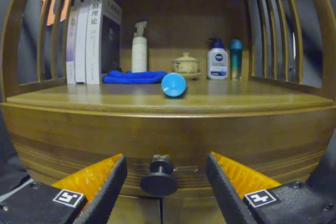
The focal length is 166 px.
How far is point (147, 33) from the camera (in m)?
0.50
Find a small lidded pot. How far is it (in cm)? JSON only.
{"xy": [186, 64], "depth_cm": 44.2}
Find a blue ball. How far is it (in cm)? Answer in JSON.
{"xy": [173, 84], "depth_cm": 22.1}
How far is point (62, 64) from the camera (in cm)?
35.9
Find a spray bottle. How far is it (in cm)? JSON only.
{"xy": [140, 48], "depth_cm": 46.7}
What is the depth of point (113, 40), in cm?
43.7
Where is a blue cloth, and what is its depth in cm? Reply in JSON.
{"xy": [135, 77], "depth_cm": 39.0}
